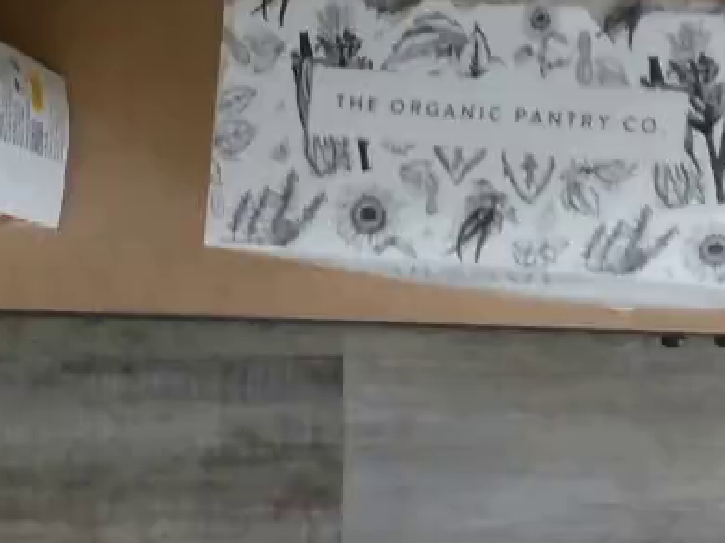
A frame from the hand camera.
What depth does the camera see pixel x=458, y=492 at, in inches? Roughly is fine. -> 19
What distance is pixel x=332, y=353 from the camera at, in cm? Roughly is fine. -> 49
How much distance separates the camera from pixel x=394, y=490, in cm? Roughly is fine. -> 48
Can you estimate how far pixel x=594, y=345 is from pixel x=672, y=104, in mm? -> 270
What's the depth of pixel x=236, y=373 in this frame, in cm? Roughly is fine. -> 49
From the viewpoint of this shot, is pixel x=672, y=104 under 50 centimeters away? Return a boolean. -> true
